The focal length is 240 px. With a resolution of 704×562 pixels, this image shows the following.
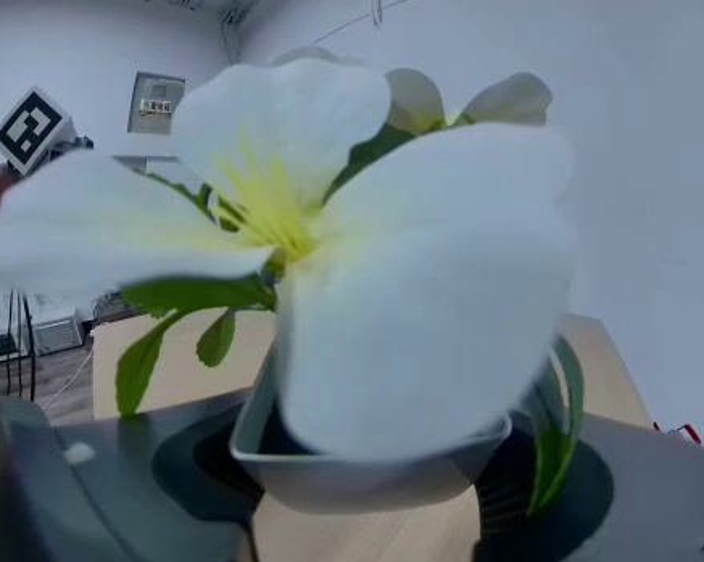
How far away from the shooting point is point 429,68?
78.3cm

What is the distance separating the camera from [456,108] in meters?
0.76

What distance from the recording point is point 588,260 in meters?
0.57

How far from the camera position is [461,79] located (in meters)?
0.71

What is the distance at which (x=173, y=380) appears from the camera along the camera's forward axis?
13.70 inches

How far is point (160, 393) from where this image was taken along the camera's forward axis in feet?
1.03

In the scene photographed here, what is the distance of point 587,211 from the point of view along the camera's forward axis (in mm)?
545
